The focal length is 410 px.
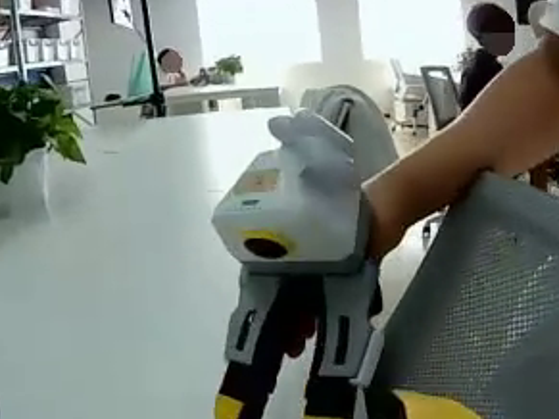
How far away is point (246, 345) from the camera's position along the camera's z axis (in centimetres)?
23.8

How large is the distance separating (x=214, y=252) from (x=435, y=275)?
32.4cm

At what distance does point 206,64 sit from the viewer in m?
5.340

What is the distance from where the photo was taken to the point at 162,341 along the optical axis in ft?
1.211

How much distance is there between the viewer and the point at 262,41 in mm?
5303

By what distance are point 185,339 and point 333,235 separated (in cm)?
23.6

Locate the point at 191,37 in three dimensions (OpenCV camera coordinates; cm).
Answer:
(-115.8, -240.2, 521.1)

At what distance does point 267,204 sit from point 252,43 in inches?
220.58

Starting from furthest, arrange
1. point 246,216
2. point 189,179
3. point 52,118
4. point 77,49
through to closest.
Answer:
point 77,49, point 189,179, point 52,118, point 246,216

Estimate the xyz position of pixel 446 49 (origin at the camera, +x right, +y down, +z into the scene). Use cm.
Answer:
(258.9, -234.9, 541.9)

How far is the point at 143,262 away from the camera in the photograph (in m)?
0.522

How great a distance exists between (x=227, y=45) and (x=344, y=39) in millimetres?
1653

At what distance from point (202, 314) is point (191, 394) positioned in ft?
0.390

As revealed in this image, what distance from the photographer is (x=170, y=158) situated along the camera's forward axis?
106.8 cm

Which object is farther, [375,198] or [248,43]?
[248,43]

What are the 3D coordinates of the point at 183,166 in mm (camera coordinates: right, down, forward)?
(-234, -107, 975)

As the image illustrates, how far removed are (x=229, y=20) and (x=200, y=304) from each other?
550.4cm

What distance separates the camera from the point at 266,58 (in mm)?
5372

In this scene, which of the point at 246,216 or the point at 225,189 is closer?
the point at 246,216

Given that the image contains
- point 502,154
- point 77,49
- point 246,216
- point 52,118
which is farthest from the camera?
point 77,49

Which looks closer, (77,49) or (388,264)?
(388,264)

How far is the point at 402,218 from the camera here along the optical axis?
0.291m

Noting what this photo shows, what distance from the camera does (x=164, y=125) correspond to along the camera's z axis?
5.262 ft
